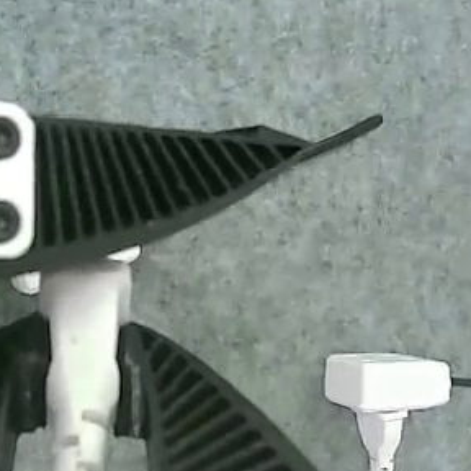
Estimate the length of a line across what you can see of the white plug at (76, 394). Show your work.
Physical size ≈ 1.2 cm
Edge pixels: (46, 394), (118, 394)
Size in pixels = 118 − 46 = 72 px
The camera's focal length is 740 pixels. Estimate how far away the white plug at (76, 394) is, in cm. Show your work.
Distance from the camera = focal length × physical size / size in pixels = 740 × 1.2 / 72 = 12.3 cm
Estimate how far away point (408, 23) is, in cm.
34.4
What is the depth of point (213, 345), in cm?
31.4
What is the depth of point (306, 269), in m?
0.328
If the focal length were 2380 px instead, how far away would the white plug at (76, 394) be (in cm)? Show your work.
Distance from the camera = focal length × physical size / size in pixels = 2380 × 1.2 / 72 = 39.7 cm
